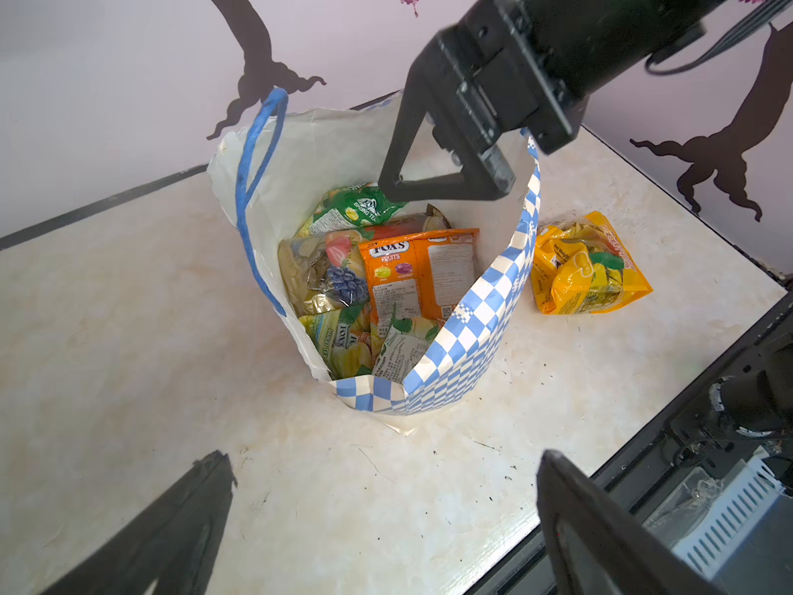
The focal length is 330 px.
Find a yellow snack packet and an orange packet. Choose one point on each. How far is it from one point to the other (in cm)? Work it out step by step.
Yellow snack packet: pixel (587, 275), depth ≈ 43.9 cm
Orange packet: pixel (419, 267), depth ≈ 35.8 cm
Difference in the image plane ≈ 23.2 cm
Depth difference = 43.9 - 35.8 = 8.1 cm
Straight-line distance = √(difference in the image plane² + depth difference²) = √(23.2² + 8.1²) = 24.6 cm
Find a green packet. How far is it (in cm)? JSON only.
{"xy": [352, 207], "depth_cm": 39.7}
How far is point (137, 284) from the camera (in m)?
0.508
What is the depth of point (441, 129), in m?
0.155
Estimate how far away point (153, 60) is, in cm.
50.4
